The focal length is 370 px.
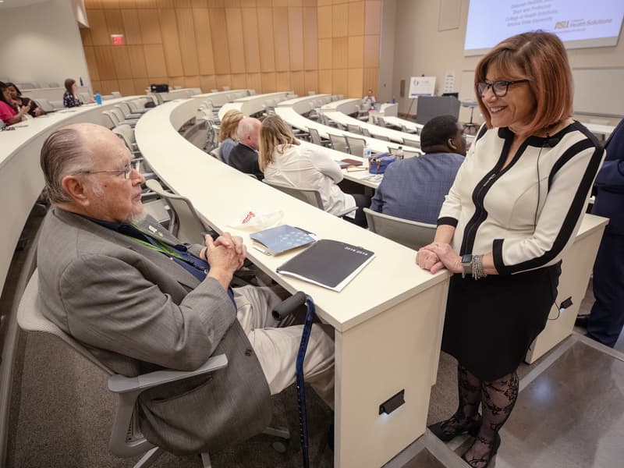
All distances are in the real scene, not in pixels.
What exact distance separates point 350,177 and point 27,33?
11.5 meters

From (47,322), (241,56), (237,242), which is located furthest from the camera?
(241,56)

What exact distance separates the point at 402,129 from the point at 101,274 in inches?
285

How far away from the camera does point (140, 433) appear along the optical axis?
1.15 m

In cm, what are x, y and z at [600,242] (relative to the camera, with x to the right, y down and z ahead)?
(155, 5, 197)

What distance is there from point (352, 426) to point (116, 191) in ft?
3.52

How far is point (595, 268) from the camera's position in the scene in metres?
2.04

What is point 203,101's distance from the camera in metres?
8.66

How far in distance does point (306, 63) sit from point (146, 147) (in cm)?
1074

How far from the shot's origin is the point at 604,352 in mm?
1980

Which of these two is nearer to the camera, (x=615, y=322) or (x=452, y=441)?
(x=452, y=441)

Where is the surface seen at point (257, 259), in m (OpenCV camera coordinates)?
(-0.20, 0.10, 1.38)

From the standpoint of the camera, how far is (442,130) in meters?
1.88

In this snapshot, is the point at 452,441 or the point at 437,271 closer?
the point at 437,271

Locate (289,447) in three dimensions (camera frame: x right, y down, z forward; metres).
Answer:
(-0.10, 0.91, 1.57)

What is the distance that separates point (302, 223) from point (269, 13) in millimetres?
12857

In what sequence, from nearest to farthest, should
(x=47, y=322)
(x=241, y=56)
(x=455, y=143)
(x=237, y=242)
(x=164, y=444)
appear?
(x=47, y=322) < (x=164, y=444) < (x=237, y=242) < (x=455, y=143) < (x=241, y=56)

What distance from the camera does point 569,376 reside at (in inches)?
72.9

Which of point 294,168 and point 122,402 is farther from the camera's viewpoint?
point 294,168

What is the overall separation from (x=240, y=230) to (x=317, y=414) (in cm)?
93

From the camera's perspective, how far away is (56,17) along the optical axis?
9766mm

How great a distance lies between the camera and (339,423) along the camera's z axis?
118cm

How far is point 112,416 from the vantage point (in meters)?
1.73
